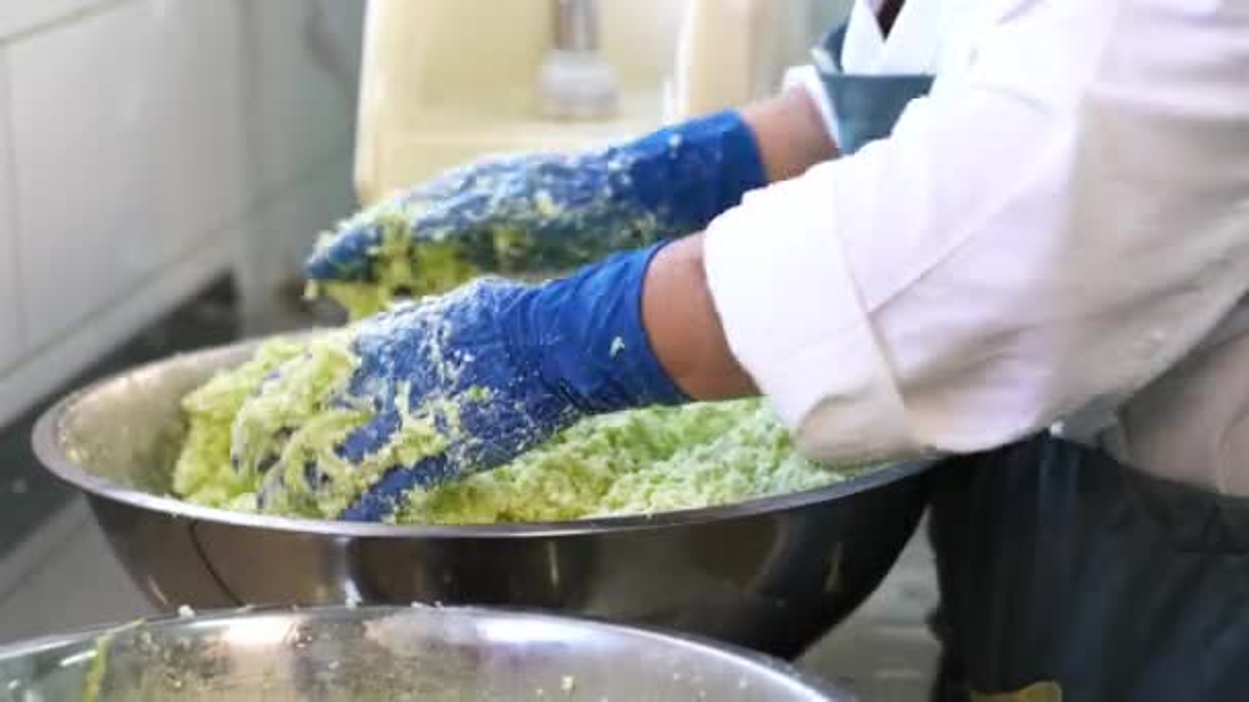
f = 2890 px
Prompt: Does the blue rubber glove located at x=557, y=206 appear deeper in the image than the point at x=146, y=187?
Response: no

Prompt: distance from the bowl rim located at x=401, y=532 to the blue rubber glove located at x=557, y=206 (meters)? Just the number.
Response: 0.36

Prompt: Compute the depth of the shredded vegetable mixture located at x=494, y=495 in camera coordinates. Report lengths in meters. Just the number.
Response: 1.43

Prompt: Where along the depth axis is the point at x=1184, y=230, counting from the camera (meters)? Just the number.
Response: 1.23

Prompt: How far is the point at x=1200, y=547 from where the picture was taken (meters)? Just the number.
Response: 1.30

